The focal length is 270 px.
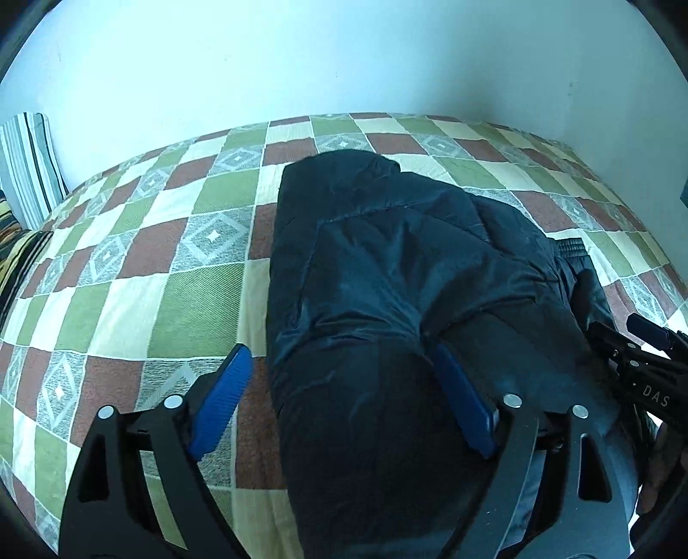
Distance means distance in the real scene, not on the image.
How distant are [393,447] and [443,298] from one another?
80 mm

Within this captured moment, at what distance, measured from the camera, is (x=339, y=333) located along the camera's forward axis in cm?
12.2

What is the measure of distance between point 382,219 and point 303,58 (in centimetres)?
62.1

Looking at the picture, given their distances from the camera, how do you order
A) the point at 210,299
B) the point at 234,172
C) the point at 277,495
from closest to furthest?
the point at 277,495 → the point at 210,299 → the point at 234,172

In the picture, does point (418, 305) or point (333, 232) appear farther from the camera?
point (333, 232)

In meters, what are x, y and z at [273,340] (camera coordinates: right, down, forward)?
(-0.037, 0.033, 0.132)

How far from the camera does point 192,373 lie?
185 millimetres

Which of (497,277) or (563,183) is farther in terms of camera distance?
(563,183)

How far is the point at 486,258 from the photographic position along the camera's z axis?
13.9cm

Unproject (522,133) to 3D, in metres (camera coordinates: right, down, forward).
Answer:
(0.565, -0.461, 0.609)

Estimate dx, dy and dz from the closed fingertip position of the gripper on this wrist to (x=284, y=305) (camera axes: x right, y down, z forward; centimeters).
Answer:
(-3.2, -2.0, 0.9)

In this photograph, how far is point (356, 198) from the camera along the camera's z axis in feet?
0.57

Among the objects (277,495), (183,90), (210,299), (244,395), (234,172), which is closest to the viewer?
(277,495)

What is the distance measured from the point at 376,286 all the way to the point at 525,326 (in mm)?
84

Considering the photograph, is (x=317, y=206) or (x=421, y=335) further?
(x=317, y=206)

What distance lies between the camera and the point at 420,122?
21.68 inches

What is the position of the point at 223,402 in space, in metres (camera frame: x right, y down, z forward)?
(-0.043, 0.045, 0.080)

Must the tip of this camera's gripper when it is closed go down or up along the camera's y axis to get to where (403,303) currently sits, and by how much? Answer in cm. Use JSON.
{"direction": "up", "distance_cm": 2.2}

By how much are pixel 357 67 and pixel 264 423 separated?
0.74 metres

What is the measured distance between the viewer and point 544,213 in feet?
1.08

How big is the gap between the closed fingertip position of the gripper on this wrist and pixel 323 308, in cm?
2.2

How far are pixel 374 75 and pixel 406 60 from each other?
0.10 meters

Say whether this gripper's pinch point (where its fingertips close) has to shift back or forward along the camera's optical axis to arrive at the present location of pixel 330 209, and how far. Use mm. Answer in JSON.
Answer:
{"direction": "forward", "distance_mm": 41}

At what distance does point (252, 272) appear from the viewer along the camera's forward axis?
258 millimetres

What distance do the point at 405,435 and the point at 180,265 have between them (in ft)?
0.95

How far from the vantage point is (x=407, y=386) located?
0.10 meters

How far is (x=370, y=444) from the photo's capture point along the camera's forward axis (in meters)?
0.09
